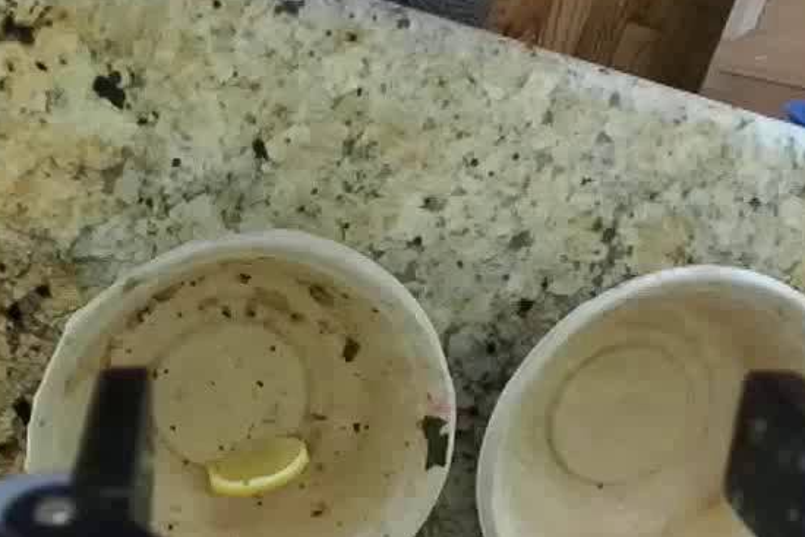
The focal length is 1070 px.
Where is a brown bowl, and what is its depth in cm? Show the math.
Location: (233, 379)
Edge pixels: (81, 307), (442, 488)
Size in the image = sqrt((442 - 81)^2 + (488 - 307)^2) = 404 px
True size: about 20.1 cm
Distance from the camera = focal length * true size / size in the image = 1070 * 20.1 / 404 = 53.2 cm
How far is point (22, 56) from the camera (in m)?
0.498
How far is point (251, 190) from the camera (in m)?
0.535
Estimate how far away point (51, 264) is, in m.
0.532
